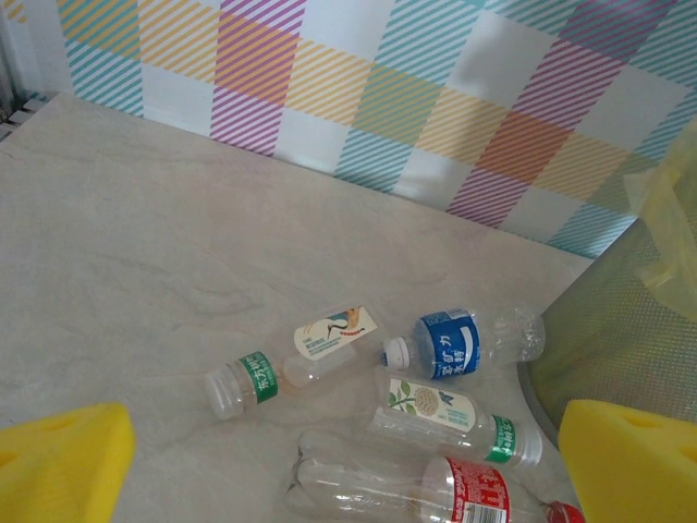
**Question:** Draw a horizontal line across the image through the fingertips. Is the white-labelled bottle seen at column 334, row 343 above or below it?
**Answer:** Above.

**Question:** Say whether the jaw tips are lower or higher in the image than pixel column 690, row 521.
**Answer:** Higher.

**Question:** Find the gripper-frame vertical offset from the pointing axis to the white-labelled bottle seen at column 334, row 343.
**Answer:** Down by 148 millimeters.

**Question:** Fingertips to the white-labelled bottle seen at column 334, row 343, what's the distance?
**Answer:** 272 millimeters.

